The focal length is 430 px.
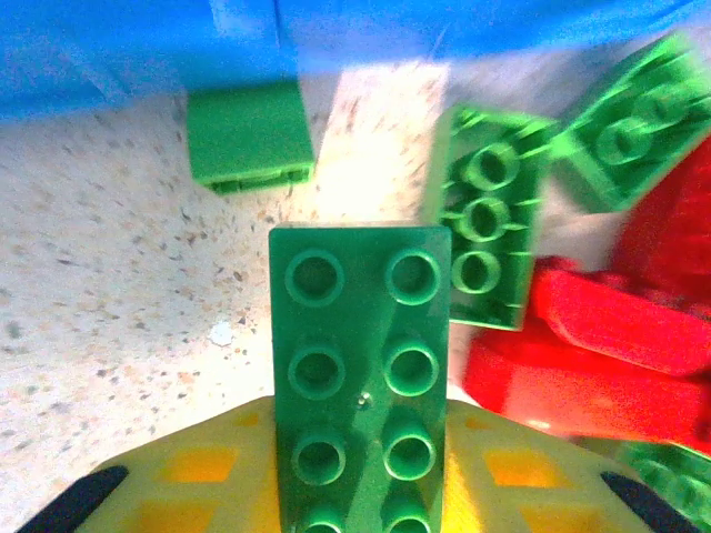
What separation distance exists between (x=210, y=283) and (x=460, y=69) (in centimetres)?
11.1

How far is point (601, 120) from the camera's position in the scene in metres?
0.134

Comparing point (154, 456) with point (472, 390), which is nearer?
point (154, 456)

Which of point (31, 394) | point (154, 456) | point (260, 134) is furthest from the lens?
point (31, 394)

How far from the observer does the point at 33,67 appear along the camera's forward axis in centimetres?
9.0

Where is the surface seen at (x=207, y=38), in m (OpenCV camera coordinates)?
(-0.030, -0.046, 0.087)

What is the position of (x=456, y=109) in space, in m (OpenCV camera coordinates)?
(0.029, -0.046, 0.125)

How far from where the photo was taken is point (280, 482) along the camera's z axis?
2.99 inches

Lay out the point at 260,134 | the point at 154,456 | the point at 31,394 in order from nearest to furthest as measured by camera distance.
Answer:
1. the point at 154,456
2. the point at 260,134
3. the point at 31,394

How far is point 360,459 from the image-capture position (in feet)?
0.252

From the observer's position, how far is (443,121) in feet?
0.436

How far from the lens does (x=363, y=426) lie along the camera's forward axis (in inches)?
3.00

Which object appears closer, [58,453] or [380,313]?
[380,313]

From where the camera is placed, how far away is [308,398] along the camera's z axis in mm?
73

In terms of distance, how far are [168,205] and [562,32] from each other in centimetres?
12.7

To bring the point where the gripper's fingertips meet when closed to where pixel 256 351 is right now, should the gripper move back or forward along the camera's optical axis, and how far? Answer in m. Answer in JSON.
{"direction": "forward", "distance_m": 0.052}

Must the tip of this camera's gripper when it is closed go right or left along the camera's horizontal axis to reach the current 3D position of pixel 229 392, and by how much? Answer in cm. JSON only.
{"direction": "left", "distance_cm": 4.3}

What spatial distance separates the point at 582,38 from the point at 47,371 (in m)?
0.192

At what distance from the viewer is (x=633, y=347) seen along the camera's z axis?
12.6 centimetres

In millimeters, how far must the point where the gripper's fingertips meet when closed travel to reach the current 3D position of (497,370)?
56

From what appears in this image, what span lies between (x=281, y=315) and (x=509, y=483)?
47 mm

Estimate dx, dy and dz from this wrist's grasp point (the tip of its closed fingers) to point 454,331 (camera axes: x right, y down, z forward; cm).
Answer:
(3.4, -1.1, 5.9)

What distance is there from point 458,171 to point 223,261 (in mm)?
80

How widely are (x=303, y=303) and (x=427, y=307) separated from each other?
21 mm

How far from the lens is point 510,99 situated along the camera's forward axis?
14.9 centimetres

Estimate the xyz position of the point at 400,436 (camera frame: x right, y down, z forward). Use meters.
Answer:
(0.008, 0.029, 0.073)

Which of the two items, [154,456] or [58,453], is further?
[58,453]
